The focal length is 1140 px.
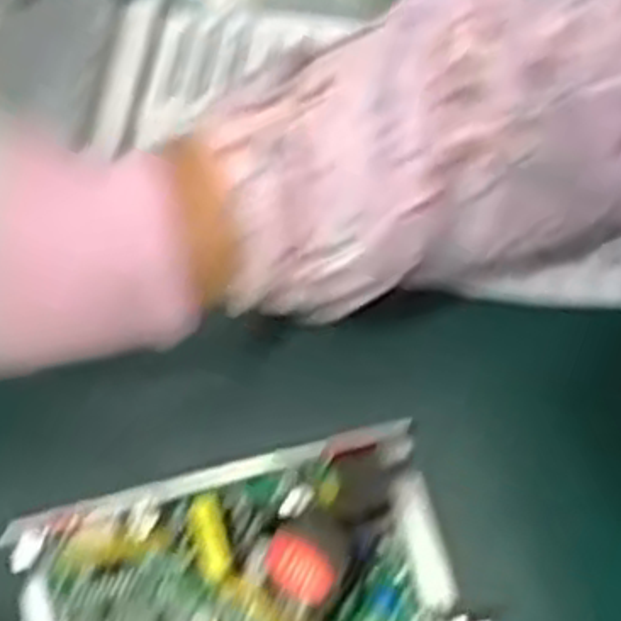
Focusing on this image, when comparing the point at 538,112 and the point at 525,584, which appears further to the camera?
the point at 525,584

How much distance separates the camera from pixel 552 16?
30.5cm

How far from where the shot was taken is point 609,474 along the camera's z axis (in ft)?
1.318

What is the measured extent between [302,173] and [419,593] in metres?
0.135

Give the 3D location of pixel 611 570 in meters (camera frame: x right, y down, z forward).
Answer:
(0.108, 0.093, 0.404)

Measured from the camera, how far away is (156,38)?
446mm

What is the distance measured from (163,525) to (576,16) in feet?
0.618

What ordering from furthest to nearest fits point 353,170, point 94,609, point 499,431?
point 499,431 > point 94,609 > point 353,170

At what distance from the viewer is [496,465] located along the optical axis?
1.333 feet

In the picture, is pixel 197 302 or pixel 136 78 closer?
pixel 197 302

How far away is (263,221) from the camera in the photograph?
0.303 metres

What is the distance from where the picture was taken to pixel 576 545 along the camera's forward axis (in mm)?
404

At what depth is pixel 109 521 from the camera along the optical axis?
0.349 m

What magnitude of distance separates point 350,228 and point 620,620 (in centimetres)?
19.3

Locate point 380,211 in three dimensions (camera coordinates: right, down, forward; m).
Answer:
(0.018, -0.026, 0.300)

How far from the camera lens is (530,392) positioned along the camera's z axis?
39.9 cm

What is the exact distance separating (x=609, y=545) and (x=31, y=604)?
20.1 centimetres

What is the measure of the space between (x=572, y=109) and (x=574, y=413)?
0.132 metres

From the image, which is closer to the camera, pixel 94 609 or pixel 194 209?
pixel 194 209

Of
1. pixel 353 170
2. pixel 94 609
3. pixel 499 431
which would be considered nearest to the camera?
pixel 353 170

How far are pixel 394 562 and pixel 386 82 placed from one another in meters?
0.143

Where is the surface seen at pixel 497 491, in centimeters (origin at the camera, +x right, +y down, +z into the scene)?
(6.7, 6.5, 40.7)

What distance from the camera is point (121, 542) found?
1.136 feet
